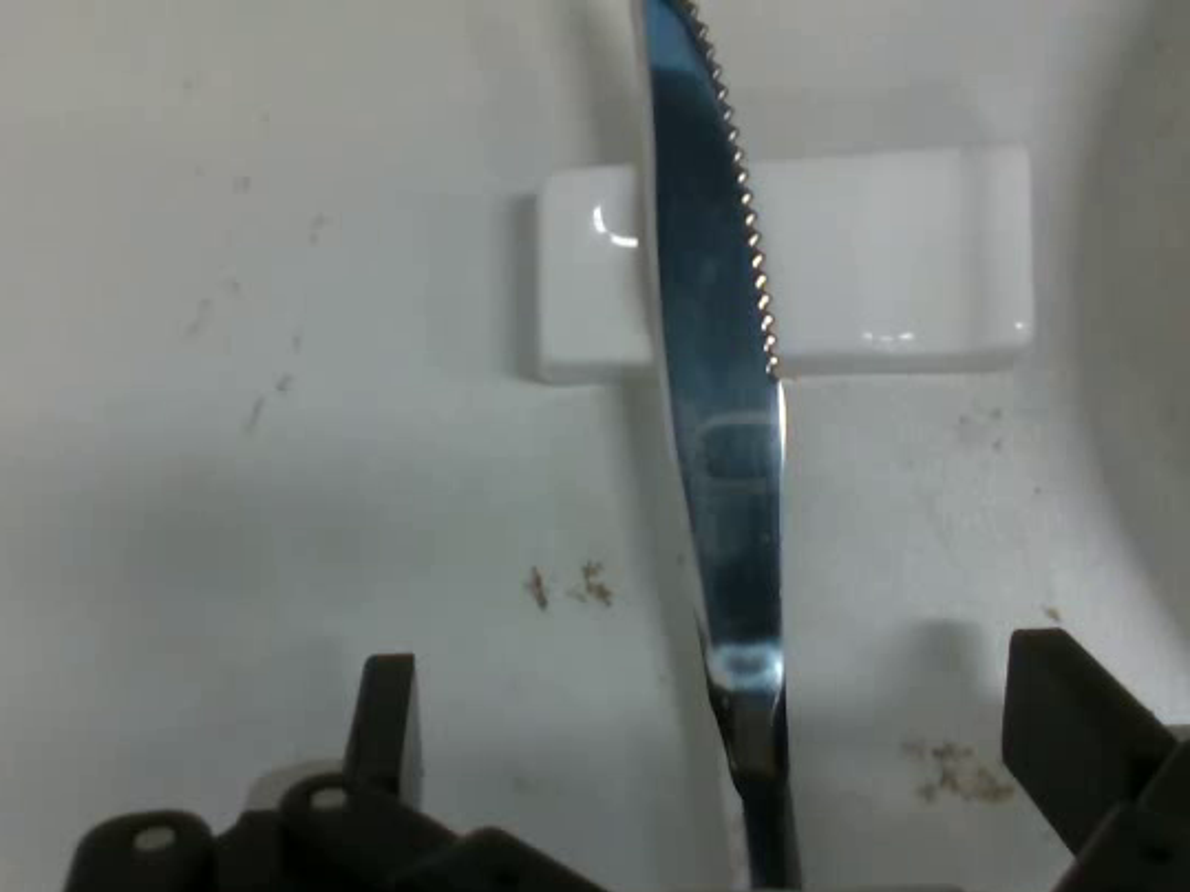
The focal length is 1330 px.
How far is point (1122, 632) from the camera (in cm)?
20.6
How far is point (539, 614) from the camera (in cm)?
21.9
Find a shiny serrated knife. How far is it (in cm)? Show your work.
Position in the image: (716, 398)
Edges: (671, 449), (783, 437)
Apparent span = √((783 − 671)² + (449 − 437)²) = 113 px
Physical span ≈ 1.7 cm
Distance = focal length × physical span / apparent span = 1330 × 1.7 / 113 = 20.0 cm
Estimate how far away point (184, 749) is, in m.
0.23
